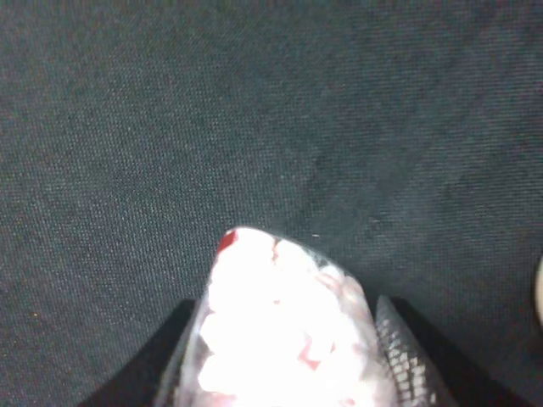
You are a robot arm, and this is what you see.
distance from camera to point (372, 280) (cm)	26
point (338, 113) z distance from camera (cm)	24
point (454, 158) distance from viewpoint (cm)	25
